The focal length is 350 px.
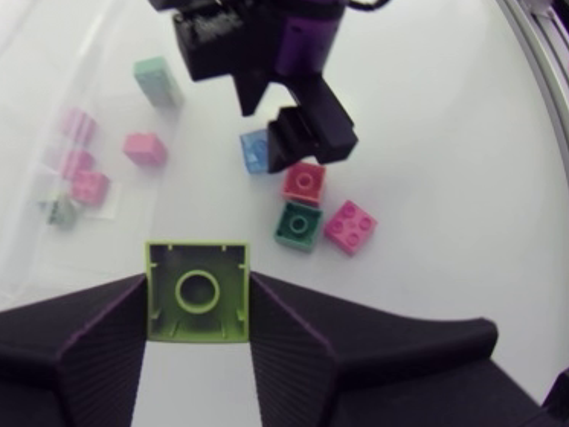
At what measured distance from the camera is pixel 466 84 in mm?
327

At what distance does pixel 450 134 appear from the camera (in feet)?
1.016

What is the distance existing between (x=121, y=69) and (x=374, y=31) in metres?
0.324

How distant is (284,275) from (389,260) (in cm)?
8.8

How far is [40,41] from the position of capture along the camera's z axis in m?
0.268

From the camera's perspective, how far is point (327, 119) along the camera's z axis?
198 millimetres

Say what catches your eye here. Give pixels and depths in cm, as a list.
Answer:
- lime brick [197, 288]: 10.5 cm

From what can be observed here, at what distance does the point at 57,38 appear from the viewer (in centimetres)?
27.6

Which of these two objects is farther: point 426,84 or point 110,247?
point 426,84

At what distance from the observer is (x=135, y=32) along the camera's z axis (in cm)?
40.6

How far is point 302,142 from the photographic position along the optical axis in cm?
20.8

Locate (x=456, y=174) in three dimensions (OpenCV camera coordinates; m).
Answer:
(0.165, -0.032, 0.296)

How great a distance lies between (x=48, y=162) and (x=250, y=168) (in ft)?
0.607

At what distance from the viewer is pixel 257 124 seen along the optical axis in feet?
1.088

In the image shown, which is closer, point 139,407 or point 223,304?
point 223,304

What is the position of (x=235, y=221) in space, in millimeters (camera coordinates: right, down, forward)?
(-42, 7, 300)

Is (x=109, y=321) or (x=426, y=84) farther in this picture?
(x=426, y=84)

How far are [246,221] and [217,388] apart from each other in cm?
14.4
